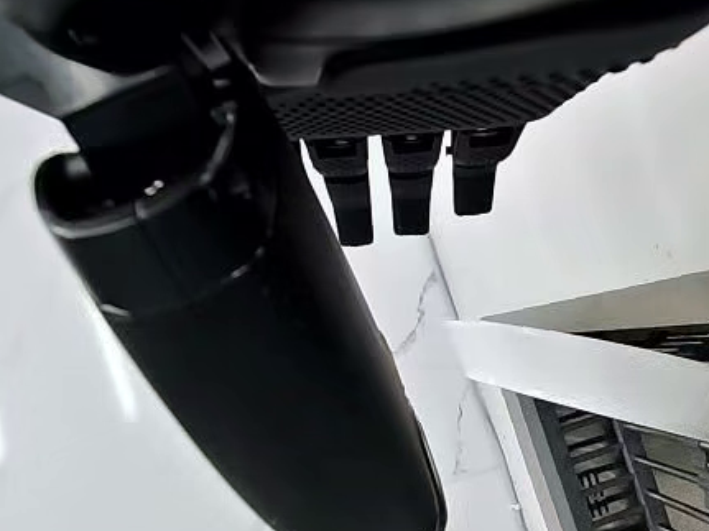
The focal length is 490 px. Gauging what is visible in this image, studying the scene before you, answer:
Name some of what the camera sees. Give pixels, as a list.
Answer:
- dish [612, 380]

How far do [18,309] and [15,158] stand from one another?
7.21 inches

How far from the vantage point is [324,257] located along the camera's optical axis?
0.07m

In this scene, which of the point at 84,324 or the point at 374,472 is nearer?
the point at 374,472

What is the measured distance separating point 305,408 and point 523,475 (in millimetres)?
565

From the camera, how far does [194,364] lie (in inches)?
2.62

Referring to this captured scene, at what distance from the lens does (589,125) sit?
276mm

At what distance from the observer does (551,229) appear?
1.135 ft

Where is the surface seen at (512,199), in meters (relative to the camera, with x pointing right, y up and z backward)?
(0.125, 0.052, -0.395)

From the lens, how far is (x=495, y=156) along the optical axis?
0.15 m

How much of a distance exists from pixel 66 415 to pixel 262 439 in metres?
0.63

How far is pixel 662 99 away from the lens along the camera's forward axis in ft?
0.73

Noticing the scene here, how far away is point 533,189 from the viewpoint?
1.171 ft

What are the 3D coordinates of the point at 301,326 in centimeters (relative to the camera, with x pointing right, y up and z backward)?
(-0.7, -0.8, -6.7)

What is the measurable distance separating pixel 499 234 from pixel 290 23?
408 millimetres

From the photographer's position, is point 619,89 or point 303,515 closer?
point 303,515

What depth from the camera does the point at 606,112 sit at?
26.1 cm

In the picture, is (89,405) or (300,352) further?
(89,405)
